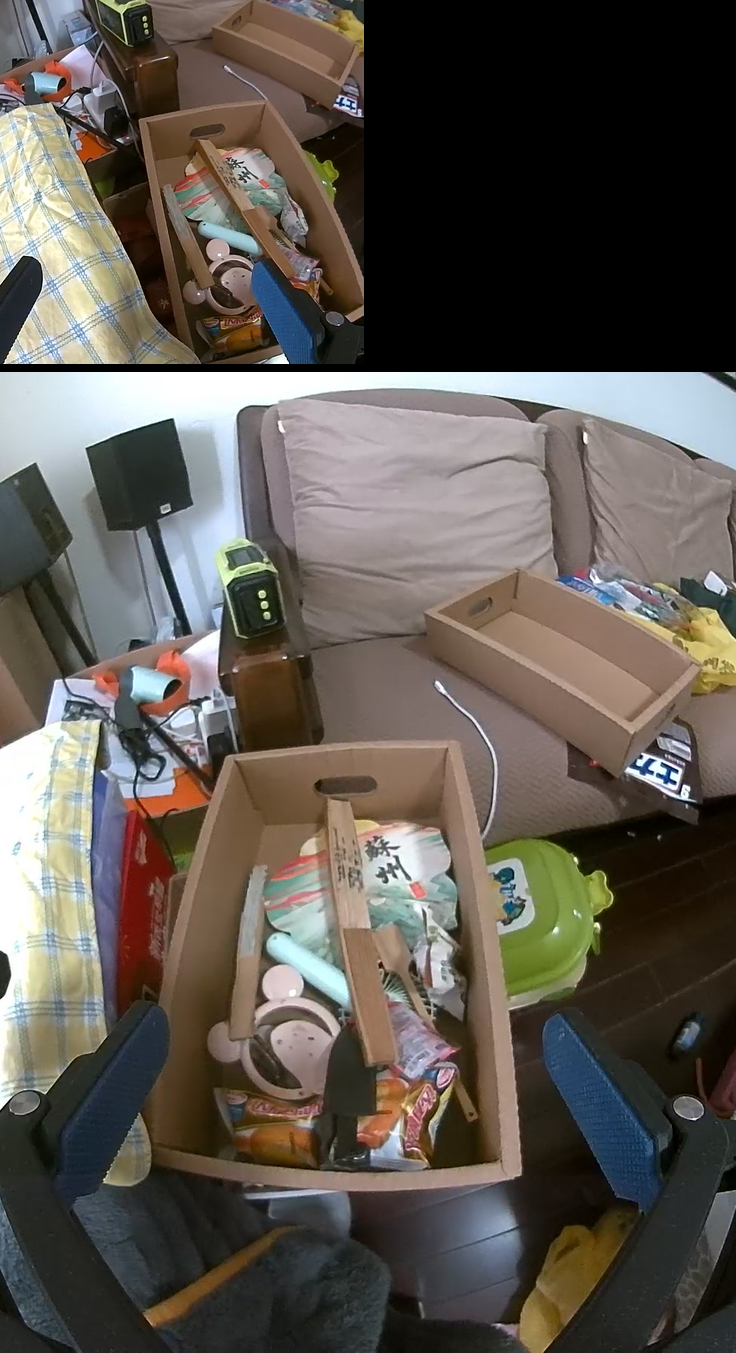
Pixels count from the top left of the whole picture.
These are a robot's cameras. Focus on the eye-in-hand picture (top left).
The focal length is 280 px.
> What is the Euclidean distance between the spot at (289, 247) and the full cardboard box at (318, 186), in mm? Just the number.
101
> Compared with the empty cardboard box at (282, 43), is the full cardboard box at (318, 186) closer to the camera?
yes
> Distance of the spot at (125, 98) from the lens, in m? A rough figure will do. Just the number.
0.54
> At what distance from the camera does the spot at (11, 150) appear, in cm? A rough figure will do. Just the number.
30
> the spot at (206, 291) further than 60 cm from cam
no
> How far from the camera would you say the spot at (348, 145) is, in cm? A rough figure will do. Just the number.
108
